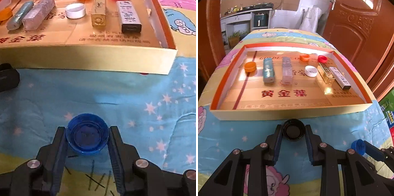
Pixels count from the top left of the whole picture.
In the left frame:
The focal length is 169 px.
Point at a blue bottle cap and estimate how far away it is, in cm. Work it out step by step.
Pixel: (87, 134)
Opposite edges: (87, 113), (87, 155)
Span in the image = 155 - 113 = 42 px
Physical span ≈ 3.0 cm
Distance from the camera = focal length · physical span / span in the image = 169 · 3.0 / 42 = 12.1 cm
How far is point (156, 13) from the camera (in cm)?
19.7
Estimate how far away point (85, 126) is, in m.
0.120
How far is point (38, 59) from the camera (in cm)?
16.6
